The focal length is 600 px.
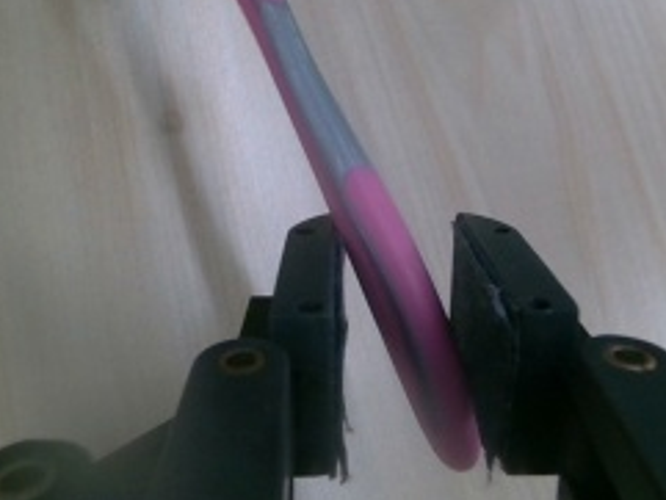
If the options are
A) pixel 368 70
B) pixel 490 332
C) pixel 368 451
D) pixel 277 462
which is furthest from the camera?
pixel 368 70

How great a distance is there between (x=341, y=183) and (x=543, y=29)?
0.455 ft

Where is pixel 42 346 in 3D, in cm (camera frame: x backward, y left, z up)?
(-12.7, 6.1, -2.0)

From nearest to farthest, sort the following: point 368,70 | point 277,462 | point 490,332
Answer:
point 277,462 → point 490,332 → point 368,70

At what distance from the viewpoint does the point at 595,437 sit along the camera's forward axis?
66 millimetres

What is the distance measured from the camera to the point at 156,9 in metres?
0.152

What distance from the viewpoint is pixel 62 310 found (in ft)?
0.425

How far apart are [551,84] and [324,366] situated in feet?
0.483

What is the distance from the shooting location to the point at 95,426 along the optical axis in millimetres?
127

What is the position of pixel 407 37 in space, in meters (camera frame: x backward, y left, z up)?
(-0.173, -0.022, 0.062)

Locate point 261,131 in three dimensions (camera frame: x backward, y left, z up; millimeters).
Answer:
(-153, 18, 30)

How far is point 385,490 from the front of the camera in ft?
0.465

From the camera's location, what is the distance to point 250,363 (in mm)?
74

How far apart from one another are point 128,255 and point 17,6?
66 mm

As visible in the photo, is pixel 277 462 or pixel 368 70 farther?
pixel 368 70

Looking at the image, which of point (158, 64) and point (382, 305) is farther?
point (158, 64)

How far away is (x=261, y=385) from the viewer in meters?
0.067

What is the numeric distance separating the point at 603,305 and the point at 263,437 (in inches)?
5.58

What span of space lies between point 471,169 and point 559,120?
39 millimetres

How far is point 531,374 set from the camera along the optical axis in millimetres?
75

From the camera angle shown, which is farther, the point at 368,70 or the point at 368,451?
the point at 368,70

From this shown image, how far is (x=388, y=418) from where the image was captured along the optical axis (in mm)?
146

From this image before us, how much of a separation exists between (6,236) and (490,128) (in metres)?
0.129
